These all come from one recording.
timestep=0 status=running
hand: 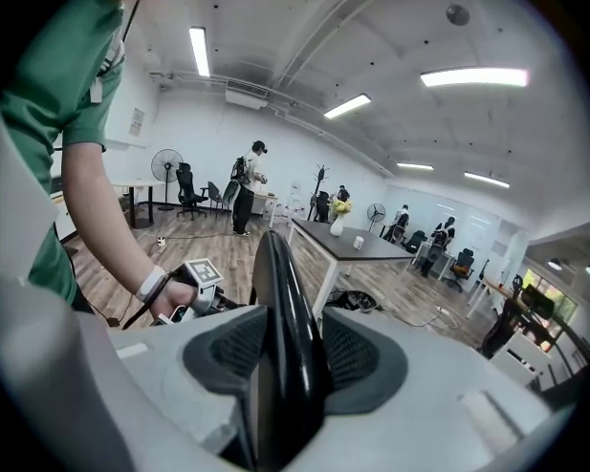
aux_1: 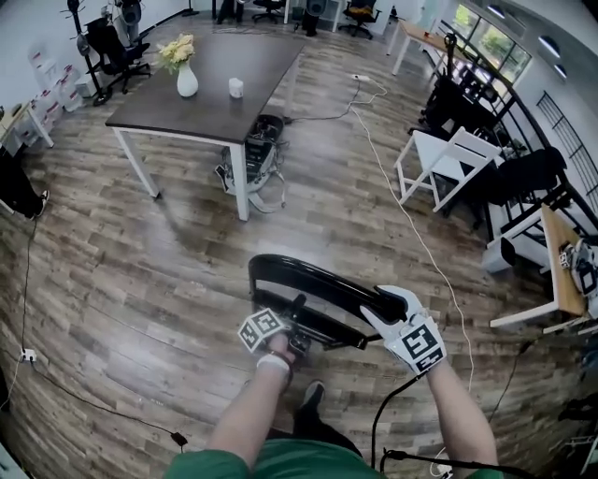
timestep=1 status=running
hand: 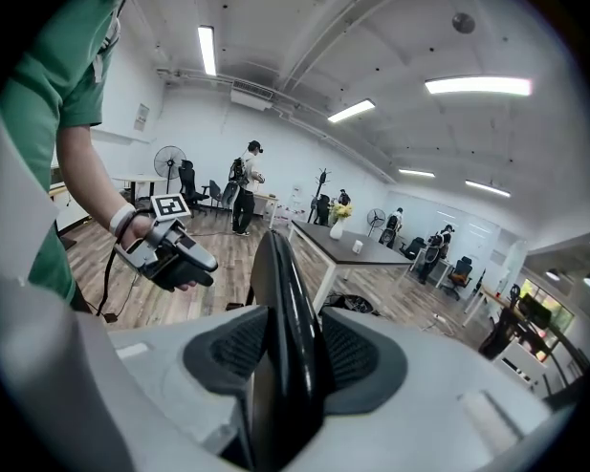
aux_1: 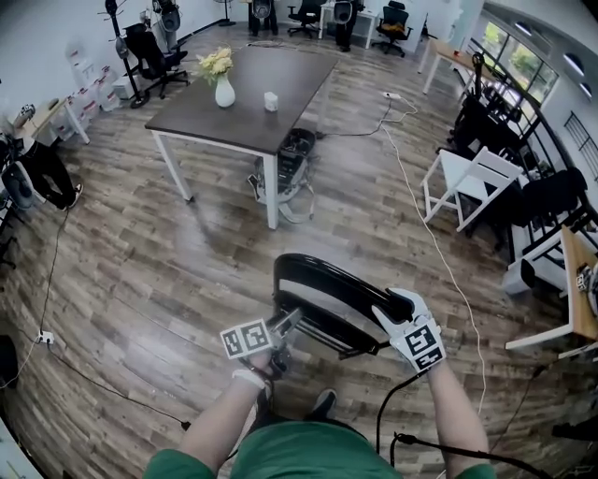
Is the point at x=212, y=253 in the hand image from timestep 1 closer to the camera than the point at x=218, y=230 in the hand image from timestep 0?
yes
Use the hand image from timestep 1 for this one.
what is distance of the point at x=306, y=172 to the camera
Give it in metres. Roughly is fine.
4.2 meters
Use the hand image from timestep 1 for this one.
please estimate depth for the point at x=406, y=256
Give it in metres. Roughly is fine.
3.9 meters
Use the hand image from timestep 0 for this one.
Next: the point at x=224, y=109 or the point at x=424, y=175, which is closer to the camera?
the point at x=224, y=109
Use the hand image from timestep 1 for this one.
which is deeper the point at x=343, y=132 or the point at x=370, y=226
the point at x=370, y=226
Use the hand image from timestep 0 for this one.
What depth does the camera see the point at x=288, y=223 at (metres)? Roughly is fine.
4.3 meters
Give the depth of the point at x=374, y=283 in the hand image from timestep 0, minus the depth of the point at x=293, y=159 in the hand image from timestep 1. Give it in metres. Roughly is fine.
-1.8 meters
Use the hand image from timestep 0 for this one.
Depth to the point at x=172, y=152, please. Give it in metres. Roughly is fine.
2.6 meters
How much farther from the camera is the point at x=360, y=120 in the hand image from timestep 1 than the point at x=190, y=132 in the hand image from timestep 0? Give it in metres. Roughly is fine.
0.7 meters
